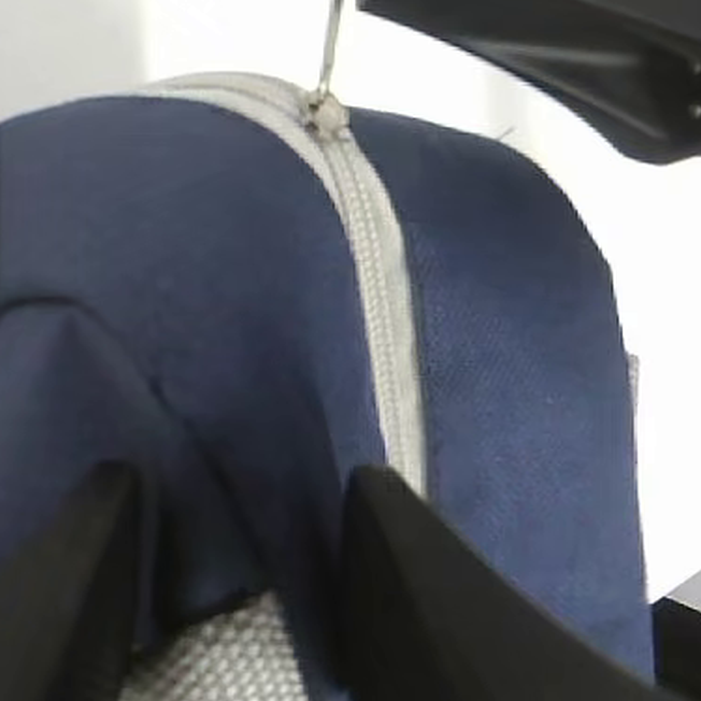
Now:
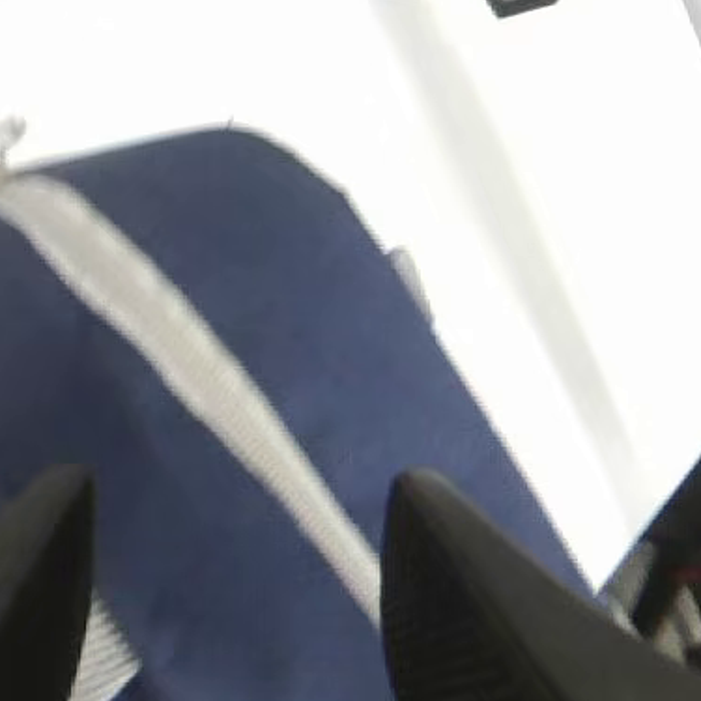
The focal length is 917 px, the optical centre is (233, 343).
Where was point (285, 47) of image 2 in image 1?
[439, 63]
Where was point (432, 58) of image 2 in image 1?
[567, 135]
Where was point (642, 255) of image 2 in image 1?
[669, 406]
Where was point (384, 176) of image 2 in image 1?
hidden
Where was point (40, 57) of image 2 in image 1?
out of view
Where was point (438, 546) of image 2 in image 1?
on the gripper
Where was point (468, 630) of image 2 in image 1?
on the gripper
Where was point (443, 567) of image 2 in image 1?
on the gripper
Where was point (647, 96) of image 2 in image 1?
out of view
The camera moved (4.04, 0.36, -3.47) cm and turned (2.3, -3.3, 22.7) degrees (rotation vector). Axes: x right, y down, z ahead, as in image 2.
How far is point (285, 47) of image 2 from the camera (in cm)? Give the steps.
Match in image 1: (439, 63)
Lens distortion: small
With the camera's turn undone = (439, 63) rotated by (-2.3, 3.3, -22.7) degrees = (373, 31)
Disparity in x = 373 - 285 = 88 px
Pixels from centre = 373 - 233 = 140 px
Depth = (focal length × move right - pixels from centre × move ahead) / disparity = (917 × 4.04 - 140 × (-3.47)) / 88 = (3704.68 - (-485.8)) / 88 = 4190.48 / 88 = 47.6 cm
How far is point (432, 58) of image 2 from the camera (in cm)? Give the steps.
Match in image 1: (567, 135)
Lens distortion: small
With the camera's turn undone = (567, 135) rotated by (-2.3, 3.3, -22.7) degrees = (522, 45)
Disparity in x = 522 - 432 = 90 px
Pixels from centre = 522 - 233 = 289 px
Depth = (focal length × move right - pixels from centre × move ahead) / disparity = (917 × 4.04 - 289 × (-3.47)) / 90 = (3704.68 - (-1002.83)) / 90 = 4707.51 / 90 = 52.3 cm
